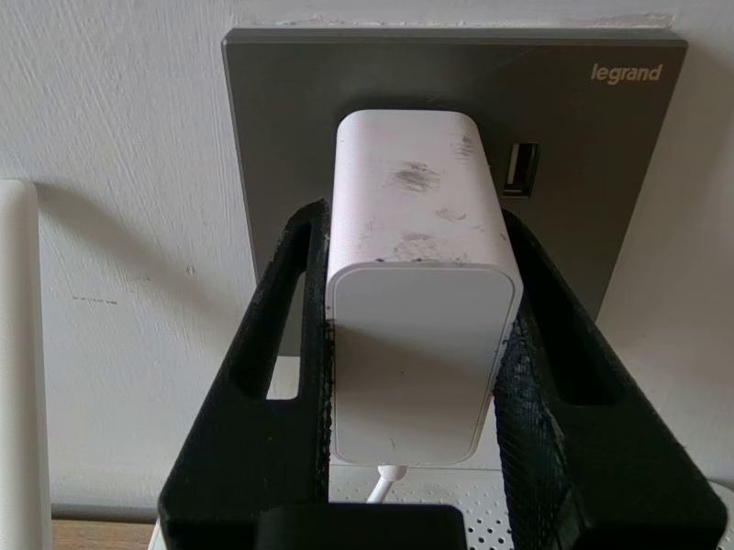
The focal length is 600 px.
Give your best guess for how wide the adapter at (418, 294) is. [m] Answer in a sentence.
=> My estimate is 0.030 m.
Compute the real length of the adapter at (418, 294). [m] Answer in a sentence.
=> I'd say 0.071 m.
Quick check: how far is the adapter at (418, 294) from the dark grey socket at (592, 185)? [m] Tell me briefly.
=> approx 0.060 m
